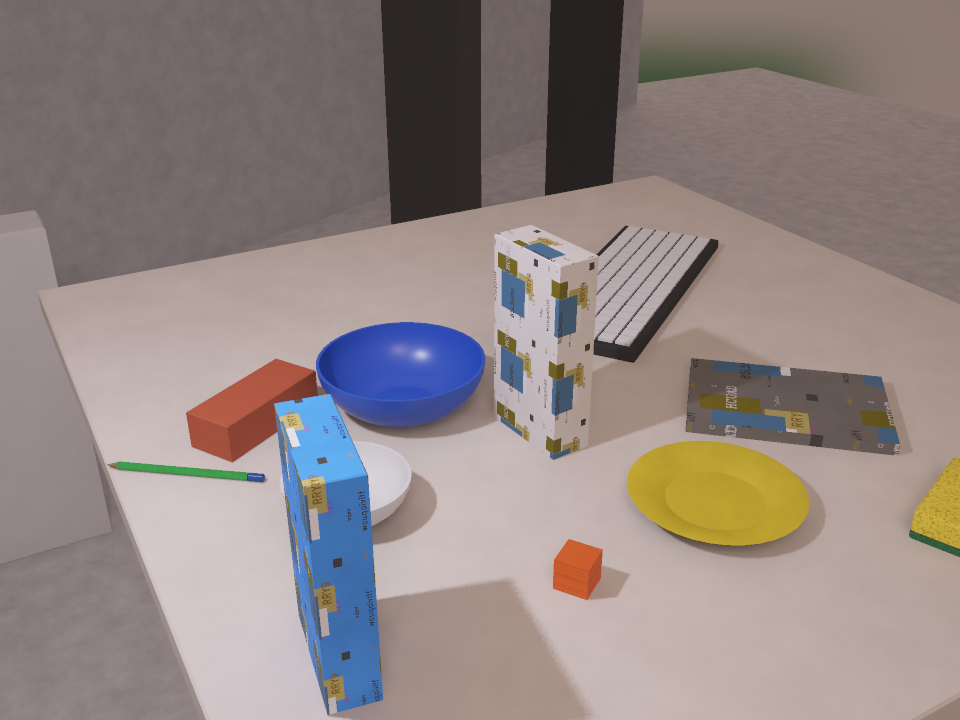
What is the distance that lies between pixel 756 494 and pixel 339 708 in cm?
38.9

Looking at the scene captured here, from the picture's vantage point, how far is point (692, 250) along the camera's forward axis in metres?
1.26

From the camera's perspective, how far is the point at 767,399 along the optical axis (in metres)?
0.94

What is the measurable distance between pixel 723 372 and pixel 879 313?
270 mm

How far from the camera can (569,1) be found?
3707mm

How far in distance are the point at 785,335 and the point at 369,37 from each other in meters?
3.17

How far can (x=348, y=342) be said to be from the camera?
3.209ft

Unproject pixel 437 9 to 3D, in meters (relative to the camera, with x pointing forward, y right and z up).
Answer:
(2.504, -0.108, 0.888)

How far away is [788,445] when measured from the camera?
891 millimetres

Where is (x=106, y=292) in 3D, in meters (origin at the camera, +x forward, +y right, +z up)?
(1.195, -0.452, 0.082)

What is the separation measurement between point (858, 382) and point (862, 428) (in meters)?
0.09

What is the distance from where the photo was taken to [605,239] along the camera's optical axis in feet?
4.42

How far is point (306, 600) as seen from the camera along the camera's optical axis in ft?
2.05

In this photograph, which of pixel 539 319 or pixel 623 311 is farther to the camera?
pixel 623 311

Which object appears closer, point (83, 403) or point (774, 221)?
point (83, 403)

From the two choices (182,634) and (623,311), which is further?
(623,311)

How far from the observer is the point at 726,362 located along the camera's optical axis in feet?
3.30
